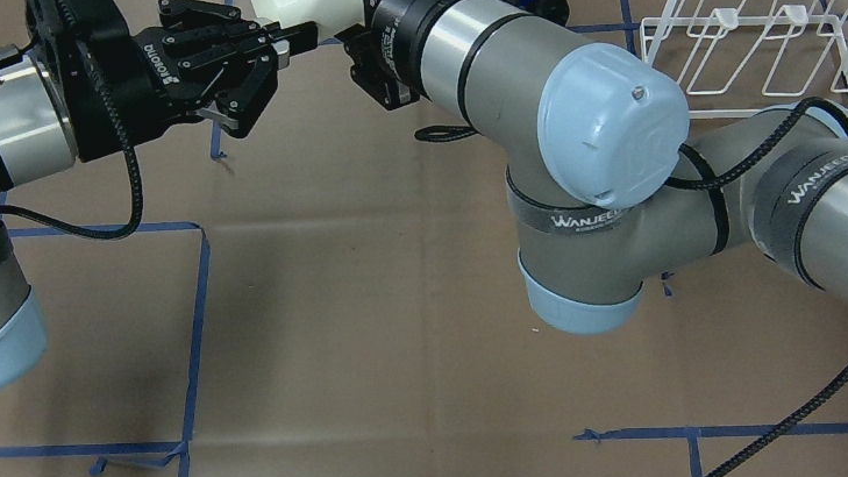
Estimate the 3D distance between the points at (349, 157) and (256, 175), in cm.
10.7
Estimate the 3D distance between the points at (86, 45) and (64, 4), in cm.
2.8
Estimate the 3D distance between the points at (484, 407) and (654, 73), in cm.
47.3
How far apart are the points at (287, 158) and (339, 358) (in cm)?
24.2
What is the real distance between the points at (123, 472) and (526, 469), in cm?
39.0
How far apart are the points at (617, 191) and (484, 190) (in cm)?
48.1
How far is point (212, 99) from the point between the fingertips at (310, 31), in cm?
9.4
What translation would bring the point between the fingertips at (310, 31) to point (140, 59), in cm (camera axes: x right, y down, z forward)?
-9.6, 3.8, -8.4
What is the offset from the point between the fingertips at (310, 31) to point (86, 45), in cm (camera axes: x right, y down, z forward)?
-10.4, 4.3, -14.8
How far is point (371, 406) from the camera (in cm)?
80.0
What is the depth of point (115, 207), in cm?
91.1
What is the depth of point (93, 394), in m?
0.827
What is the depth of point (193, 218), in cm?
89.8
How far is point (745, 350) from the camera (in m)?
0.805
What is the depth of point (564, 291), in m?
0.496
